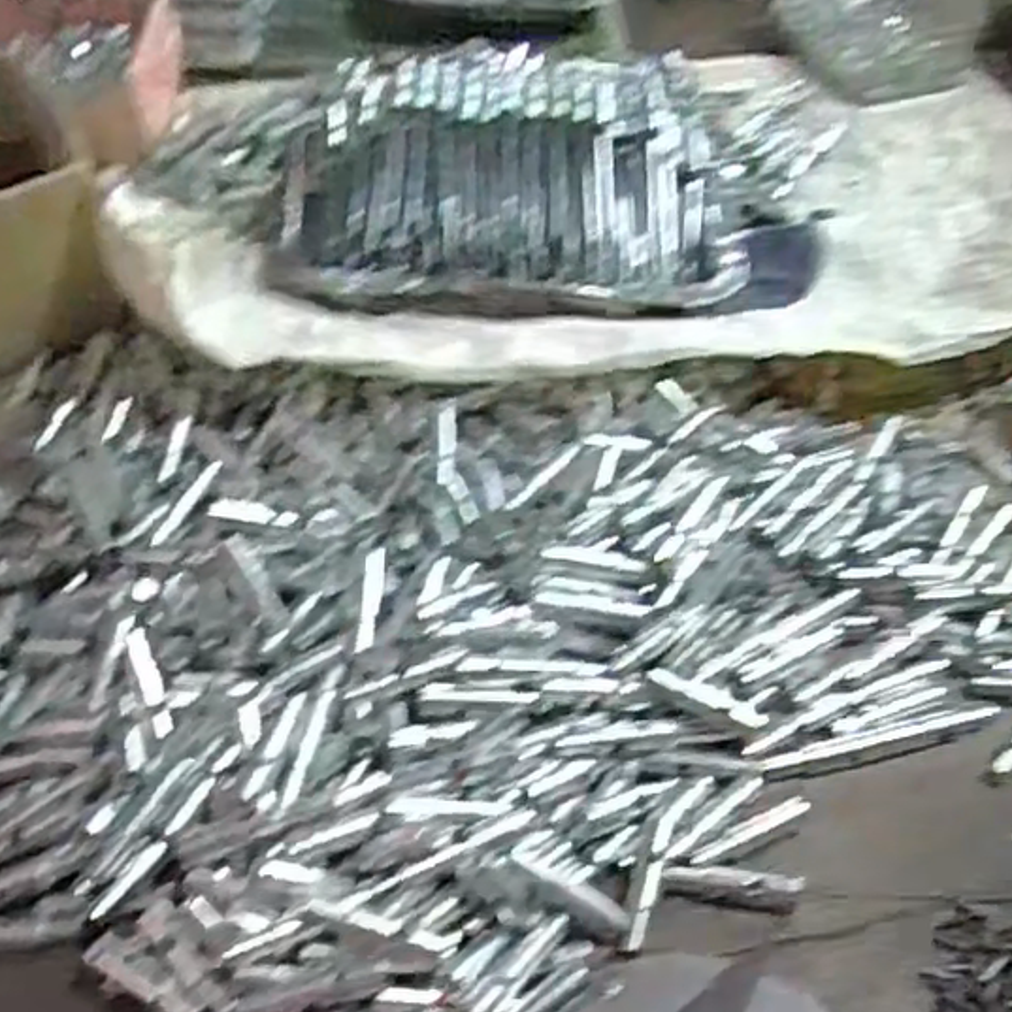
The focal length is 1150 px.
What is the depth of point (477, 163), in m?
0.616
